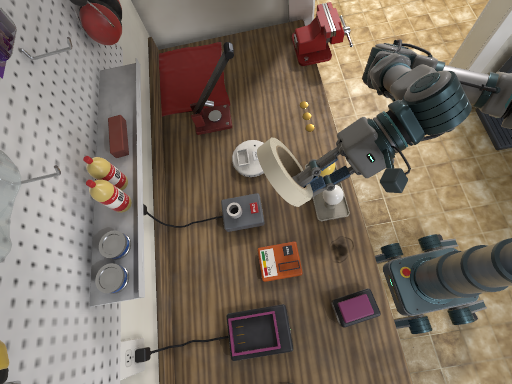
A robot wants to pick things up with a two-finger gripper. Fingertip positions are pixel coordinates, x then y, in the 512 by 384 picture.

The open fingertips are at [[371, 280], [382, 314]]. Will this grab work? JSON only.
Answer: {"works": false, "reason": "slips"}

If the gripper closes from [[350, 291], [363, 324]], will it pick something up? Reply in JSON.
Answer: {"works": true}

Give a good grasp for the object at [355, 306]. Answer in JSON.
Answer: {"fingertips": [[349, 291], [362, 325]]}

